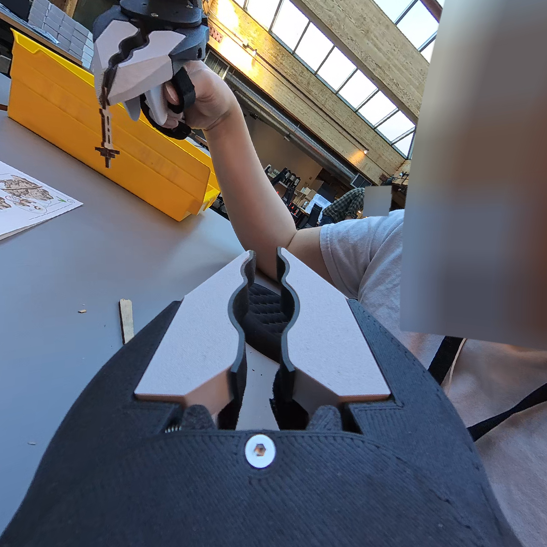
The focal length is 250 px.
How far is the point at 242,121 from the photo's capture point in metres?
0.346

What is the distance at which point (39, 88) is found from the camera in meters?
0.325

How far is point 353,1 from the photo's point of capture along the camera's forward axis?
3.430 m

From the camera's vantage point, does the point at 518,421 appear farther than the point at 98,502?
Yes

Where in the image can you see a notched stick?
[106,135]

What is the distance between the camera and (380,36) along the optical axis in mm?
3605

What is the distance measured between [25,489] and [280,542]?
115 millimetres

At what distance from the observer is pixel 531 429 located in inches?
7.83

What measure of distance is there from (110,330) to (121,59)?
0.211m

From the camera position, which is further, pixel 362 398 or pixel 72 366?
pixel 72 366

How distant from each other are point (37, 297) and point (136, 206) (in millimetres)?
241

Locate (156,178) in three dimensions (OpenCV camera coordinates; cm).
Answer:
(-17.9, -14.3, 38.1)

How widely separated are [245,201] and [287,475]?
0.367 m

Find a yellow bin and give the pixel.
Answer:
[129,154]

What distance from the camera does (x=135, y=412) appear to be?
60 mm

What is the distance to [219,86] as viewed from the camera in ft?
0.939

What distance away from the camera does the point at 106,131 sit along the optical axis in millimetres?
184

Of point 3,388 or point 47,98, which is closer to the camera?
point 3,388

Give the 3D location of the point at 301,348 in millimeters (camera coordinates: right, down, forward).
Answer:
(8, 22, 76)
